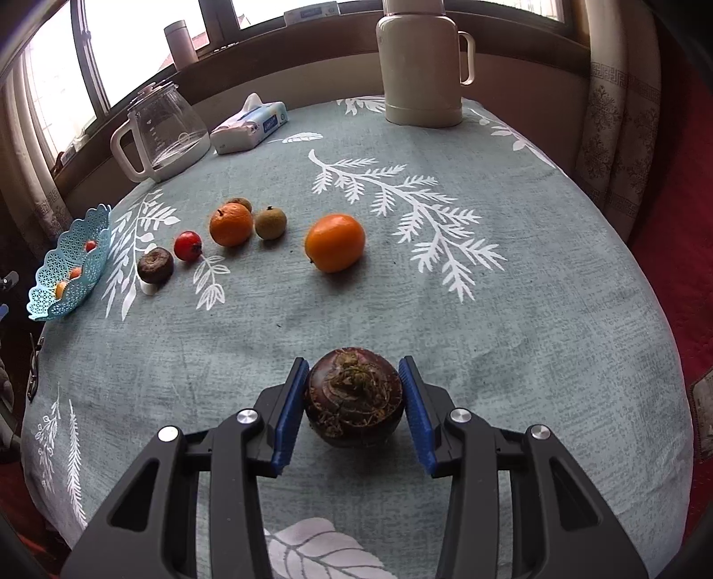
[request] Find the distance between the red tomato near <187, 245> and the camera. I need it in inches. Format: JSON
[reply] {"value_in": 8.6}
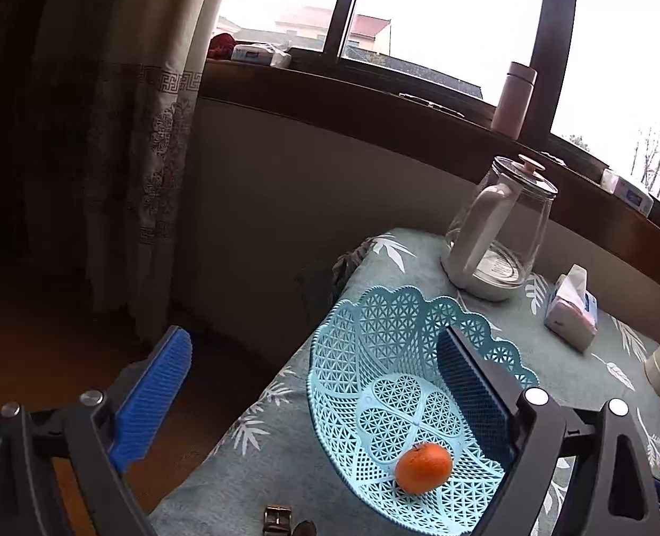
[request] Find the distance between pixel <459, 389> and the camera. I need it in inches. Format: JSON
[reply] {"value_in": 3.7}
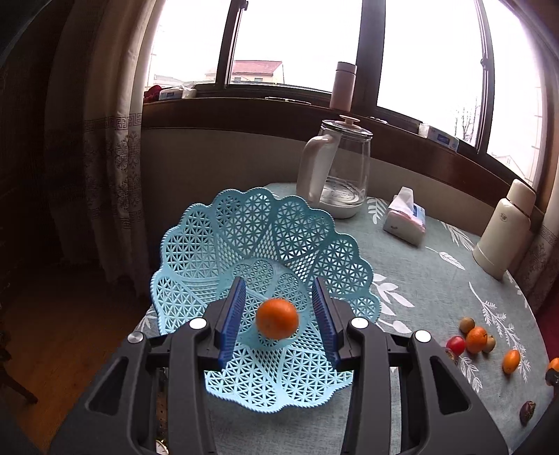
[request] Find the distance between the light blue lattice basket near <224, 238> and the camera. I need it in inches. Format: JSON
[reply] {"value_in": 9.3}
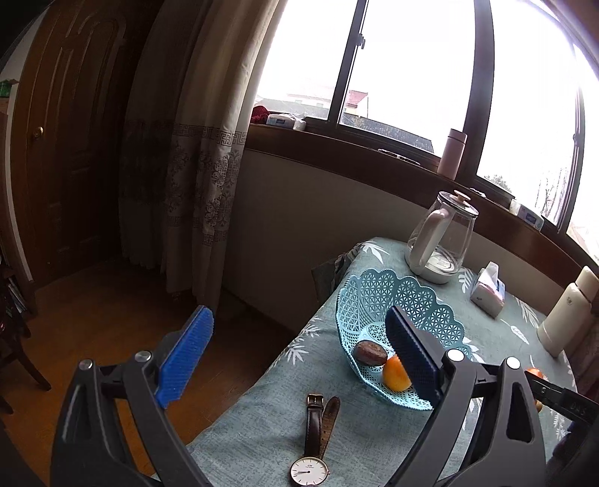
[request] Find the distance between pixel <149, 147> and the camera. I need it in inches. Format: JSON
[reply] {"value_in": 36.4}
